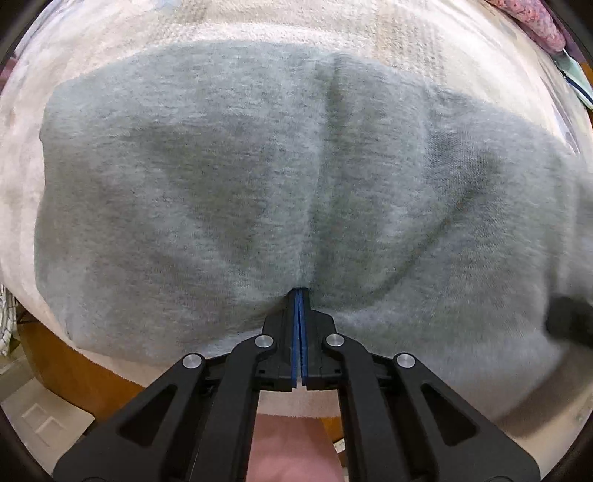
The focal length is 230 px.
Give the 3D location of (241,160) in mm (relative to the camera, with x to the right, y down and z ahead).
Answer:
(-26, -38, 103)

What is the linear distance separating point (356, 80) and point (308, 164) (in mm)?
62

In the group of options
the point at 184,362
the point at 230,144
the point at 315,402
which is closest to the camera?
the point at 184,362

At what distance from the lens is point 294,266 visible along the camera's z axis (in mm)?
114

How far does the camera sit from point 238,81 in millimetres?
98

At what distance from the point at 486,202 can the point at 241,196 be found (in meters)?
0.154

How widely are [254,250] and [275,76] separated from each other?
0.096 m

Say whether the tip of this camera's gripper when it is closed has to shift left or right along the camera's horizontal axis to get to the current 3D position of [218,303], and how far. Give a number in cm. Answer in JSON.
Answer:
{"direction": "left", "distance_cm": 4.2}

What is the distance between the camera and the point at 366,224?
0.364 ft

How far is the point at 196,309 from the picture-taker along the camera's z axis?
0.113m

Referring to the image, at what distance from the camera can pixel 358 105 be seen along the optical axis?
106mm

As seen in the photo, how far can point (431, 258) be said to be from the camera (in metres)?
0.119

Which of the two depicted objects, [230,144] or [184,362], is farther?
[230,144]

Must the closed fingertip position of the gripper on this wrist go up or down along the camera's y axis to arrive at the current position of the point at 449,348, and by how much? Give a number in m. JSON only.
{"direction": "down", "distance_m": 0.046}

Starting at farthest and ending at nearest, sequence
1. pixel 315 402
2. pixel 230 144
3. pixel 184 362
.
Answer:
pixel 315 402
pixel 230 144
pixel 184 362

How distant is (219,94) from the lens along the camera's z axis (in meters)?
0.097

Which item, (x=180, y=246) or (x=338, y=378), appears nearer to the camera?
(x=338, y=378)

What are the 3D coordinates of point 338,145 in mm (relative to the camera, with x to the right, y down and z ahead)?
(22, -48, 109)

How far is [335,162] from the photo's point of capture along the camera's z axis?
0.359 ft

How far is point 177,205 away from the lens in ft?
0.341

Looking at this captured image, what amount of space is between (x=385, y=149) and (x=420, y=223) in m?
0.046

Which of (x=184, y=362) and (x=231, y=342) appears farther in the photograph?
(x=231, y=342)

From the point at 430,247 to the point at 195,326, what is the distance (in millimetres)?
147

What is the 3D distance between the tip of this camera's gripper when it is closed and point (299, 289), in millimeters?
19

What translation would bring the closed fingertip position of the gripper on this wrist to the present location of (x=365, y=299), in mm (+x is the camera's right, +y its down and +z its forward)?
(39, -1, -12)

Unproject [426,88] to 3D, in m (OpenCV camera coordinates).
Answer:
(0.091, -0.105, 0.113)

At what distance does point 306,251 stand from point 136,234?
9.4cm
